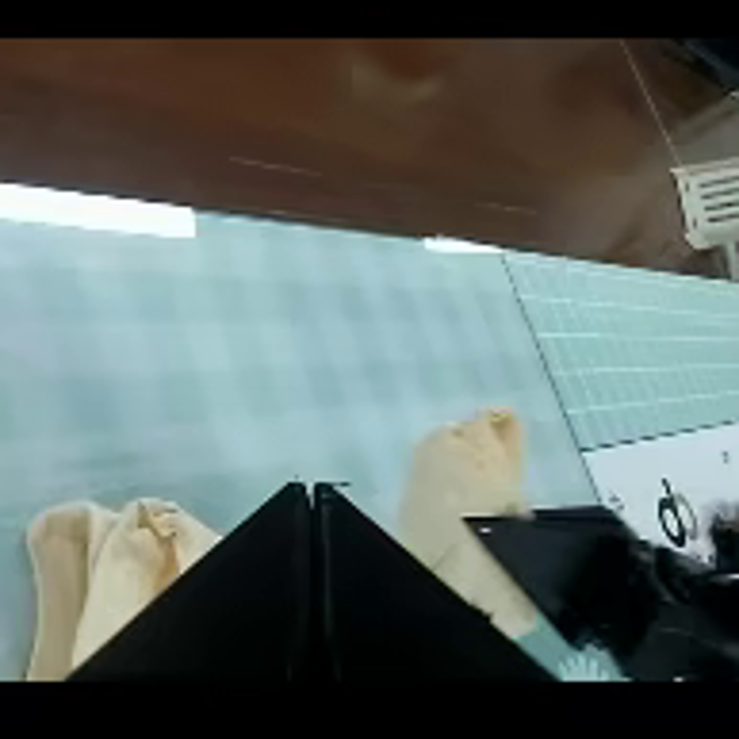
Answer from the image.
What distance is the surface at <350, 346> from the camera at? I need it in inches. 32.4 in.
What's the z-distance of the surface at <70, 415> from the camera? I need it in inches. 22.7 in.
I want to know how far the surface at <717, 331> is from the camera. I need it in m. 1.625 m.
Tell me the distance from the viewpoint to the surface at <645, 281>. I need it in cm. 145.5 cm.
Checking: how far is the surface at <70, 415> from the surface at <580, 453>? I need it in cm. 66.0 cm.
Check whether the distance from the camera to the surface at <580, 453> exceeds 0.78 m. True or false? True.
